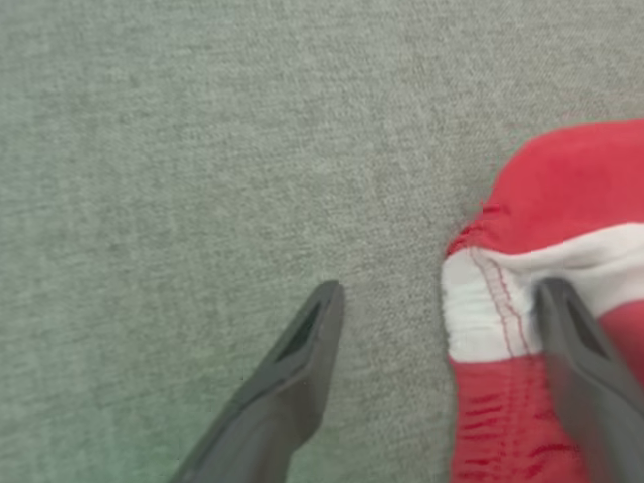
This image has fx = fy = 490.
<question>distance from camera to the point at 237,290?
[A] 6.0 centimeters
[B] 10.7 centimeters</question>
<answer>B</answer>
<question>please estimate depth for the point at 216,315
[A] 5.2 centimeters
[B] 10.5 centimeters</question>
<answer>B</answer>
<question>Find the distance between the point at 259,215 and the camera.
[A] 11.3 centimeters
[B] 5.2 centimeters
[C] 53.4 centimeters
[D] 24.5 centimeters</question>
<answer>A</answer>
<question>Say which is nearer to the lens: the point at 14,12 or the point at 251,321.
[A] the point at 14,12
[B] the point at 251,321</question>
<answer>B</answer>
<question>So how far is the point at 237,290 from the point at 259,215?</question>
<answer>1.7 centimeters</answer>
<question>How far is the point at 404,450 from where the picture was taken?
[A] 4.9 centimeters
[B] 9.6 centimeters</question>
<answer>B</answer>
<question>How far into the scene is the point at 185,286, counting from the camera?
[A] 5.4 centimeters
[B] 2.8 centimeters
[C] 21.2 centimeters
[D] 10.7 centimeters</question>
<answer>D</answer>
